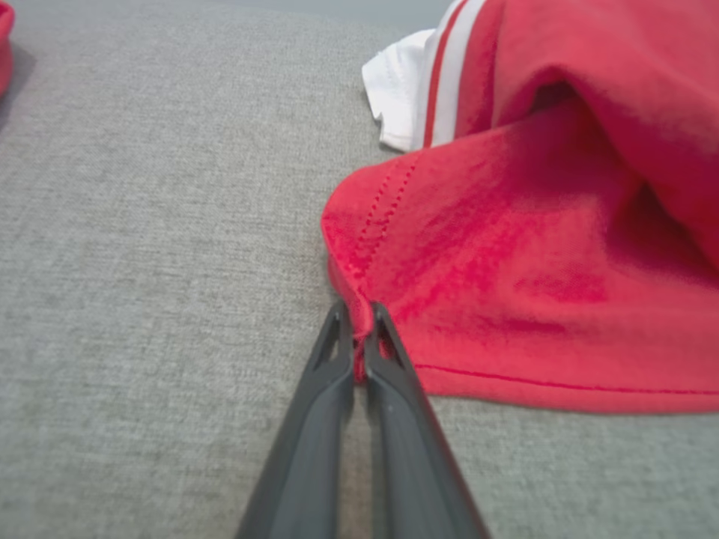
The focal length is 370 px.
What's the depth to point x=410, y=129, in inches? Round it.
It's 6 in away.
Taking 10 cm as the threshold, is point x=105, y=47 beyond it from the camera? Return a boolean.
True
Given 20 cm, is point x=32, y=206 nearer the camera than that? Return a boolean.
True
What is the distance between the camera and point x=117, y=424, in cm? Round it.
Roughly 8 cm from the viewpoint.
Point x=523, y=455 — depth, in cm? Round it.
Maybe 8 cm.
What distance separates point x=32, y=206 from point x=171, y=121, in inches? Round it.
I'd say 2 in.
